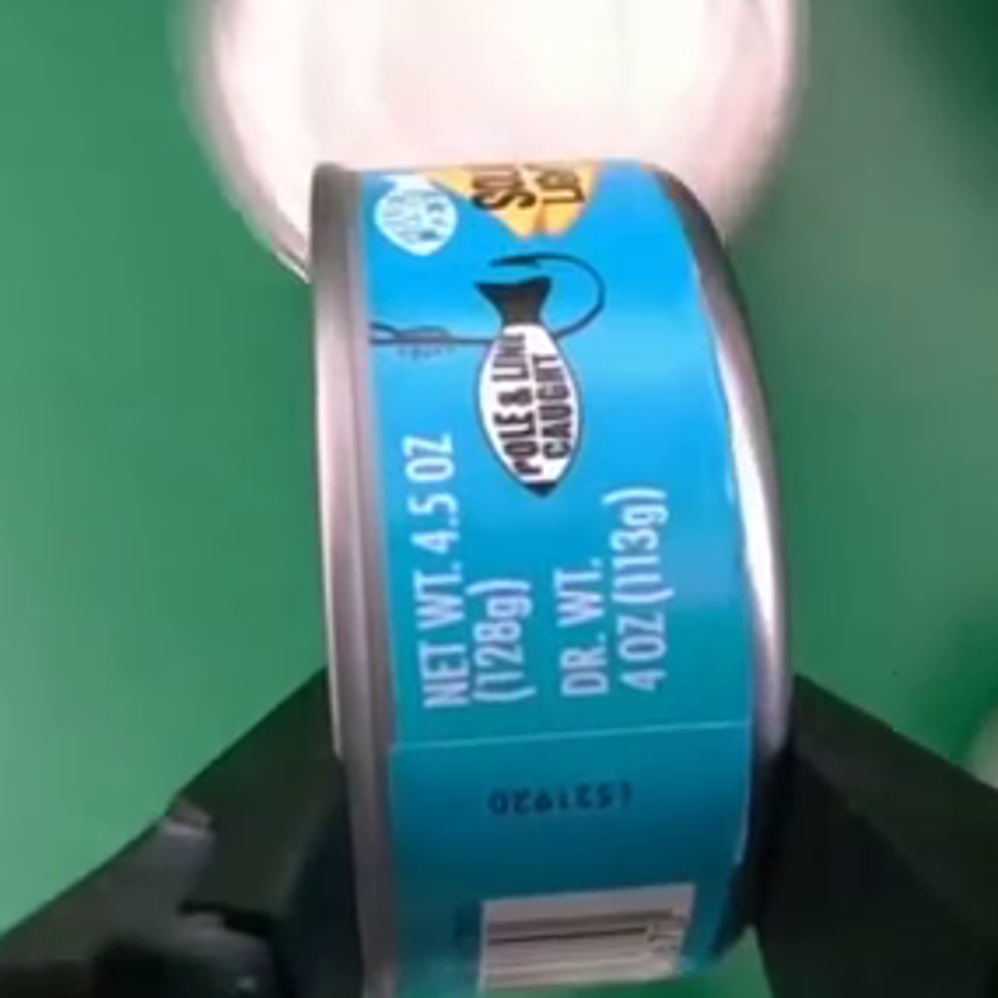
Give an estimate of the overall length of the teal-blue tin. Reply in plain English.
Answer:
About 0.072 m, I think.
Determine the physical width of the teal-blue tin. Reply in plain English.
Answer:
Around 0.034 m, I'd say.
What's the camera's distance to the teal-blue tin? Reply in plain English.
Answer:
Depth: 0.085 m.
